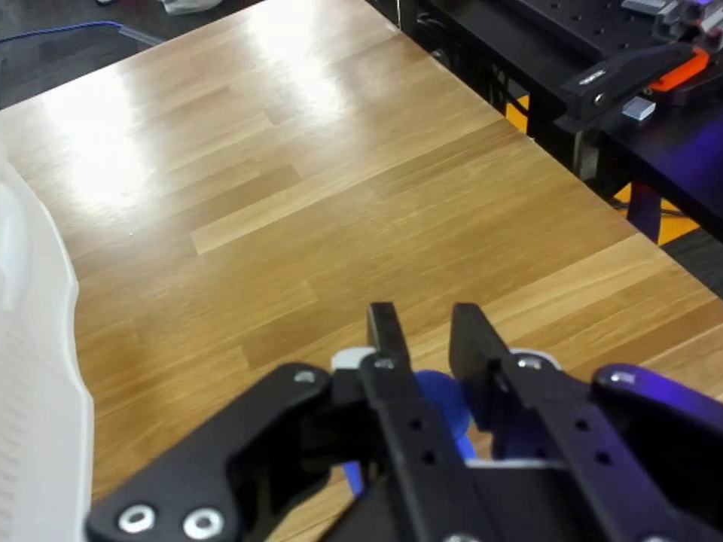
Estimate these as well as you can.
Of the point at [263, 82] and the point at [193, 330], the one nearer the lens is the point at [193, 330].
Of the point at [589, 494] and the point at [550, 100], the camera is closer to the point at [589, 494].
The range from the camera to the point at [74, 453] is 22.6cm.
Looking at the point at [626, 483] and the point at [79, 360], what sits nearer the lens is the point at [626, 483].
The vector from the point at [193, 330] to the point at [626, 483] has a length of 29.6cm.
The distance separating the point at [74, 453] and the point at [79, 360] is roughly 13.2cm.
